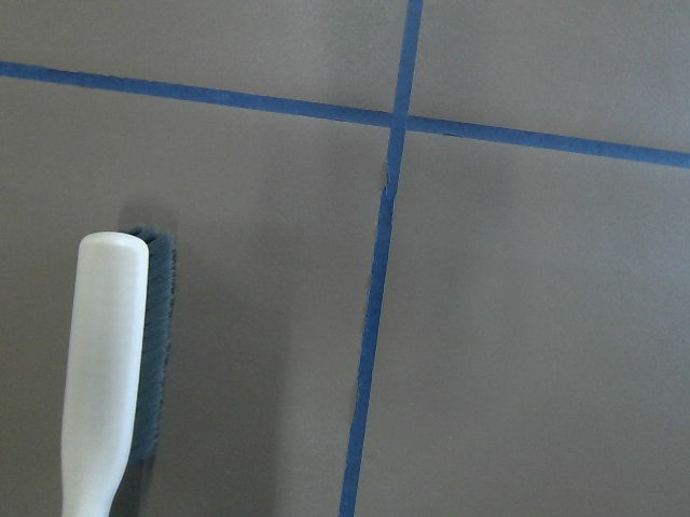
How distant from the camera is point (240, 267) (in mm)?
334

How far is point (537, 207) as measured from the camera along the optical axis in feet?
1.103

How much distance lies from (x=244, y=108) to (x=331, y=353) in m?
0.175

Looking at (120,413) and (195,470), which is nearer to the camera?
(120,413)

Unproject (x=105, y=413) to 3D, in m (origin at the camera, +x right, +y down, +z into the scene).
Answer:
(-0.136, 0.088, 0.281)

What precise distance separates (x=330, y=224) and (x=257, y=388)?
0.395 ft

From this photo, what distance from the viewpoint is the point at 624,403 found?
33.6 centimetres

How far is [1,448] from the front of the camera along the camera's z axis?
33.2cm

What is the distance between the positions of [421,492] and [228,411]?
0.459 feet

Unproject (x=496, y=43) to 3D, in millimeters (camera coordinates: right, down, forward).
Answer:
(101, -144, 337)

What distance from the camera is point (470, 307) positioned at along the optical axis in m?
0.335

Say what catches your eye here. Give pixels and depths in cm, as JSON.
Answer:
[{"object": "hand brush", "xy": [102, 365], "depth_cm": 28.2}]

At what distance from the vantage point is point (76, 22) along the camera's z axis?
13.17 inches

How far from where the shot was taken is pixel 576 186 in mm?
336

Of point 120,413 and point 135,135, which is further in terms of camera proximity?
point 135,135

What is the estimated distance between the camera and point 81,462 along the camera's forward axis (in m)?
0.277

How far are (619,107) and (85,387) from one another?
0.380 m
